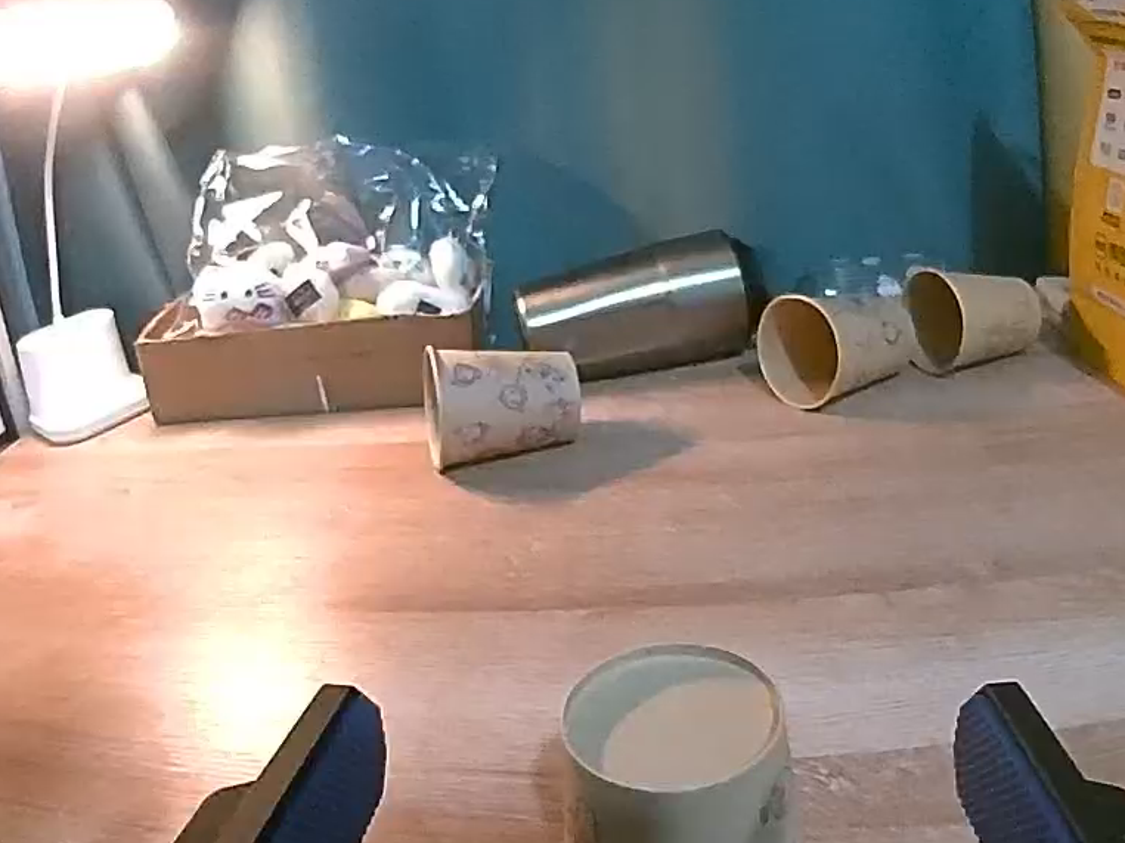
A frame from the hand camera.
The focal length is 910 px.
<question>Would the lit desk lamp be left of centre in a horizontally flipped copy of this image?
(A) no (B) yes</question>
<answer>A</answer>
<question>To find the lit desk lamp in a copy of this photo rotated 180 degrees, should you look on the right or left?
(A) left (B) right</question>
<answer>B</answer>
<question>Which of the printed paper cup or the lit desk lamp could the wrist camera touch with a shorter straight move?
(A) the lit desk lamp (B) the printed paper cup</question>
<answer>B</answer>
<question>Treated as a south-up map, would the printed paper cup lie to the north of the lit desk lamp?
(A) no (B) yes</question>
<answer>B</answer>
